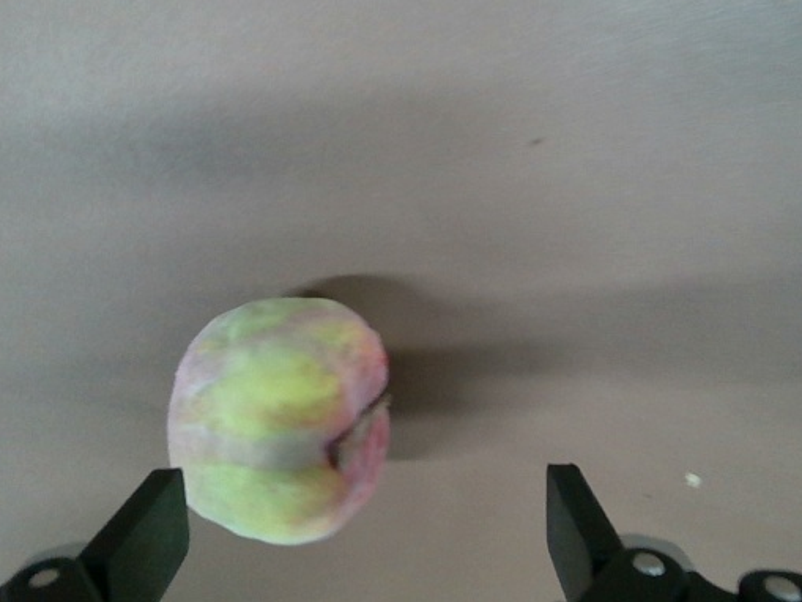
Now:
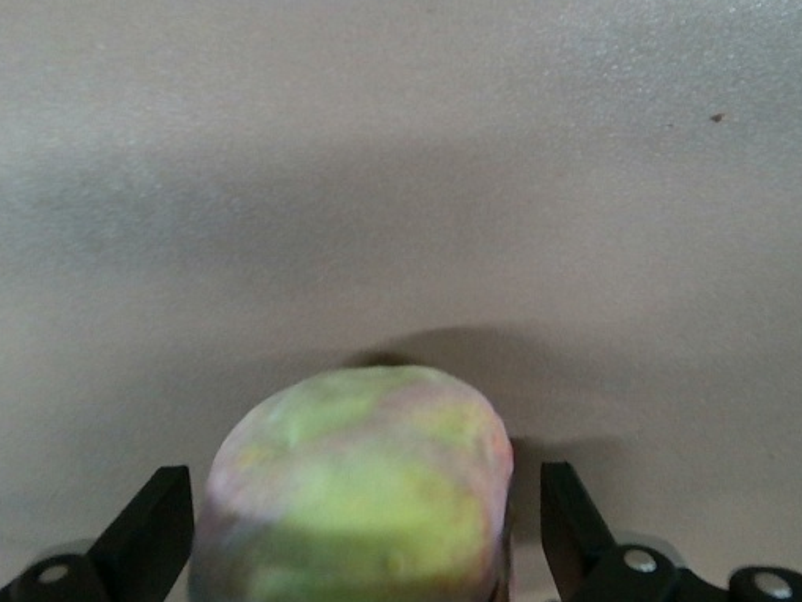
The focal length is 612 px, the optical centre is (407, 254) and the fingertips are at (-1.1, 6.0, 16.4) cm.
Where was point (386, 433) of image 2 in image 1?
[287, 336]
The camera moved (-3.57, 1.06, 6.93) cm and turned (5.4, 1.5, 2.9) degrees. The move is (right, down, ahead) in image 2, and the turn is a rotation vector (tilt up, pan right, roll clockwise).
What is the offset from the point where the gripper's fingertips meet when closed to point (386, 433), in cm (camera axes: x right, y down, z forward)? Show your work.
Same point in image 1: (287, 336)
Lens distortion: small
With the camera's turn undone = (287, 336) rotated by (-5.4, -1.5, -2.9) degrees = (274, 403)
Disparity in x = 274 - 386 = -112 px
Pixels from centre = 274 - 407 = -133 px
Depth = (focal length × move right - pixels from centre × move ahead) / disparity = (612 × (-3.57) - (-133) × 6.93) / (-112) = (-2184.84 - (-921.69)) / (-112) = -1263.15 / (-112) = 11.3 cm
Right of the camera = (x - centre x) × depth / focal length = (386 - 407) × 11.3 / 612 = -0.4 cm
Down from the camera = (y - centre y) × depth / focal length = (433 - 254) × 11.3 / 612 = 3.3 cm
Offset = (right, down, depth) - fingertips = (-0.4, 3.3, 11.3) - (-1.1, 6.0, 16.4) = (0.7, -2.7, -5.1) cm
Would closing now pinch that exact spot? no
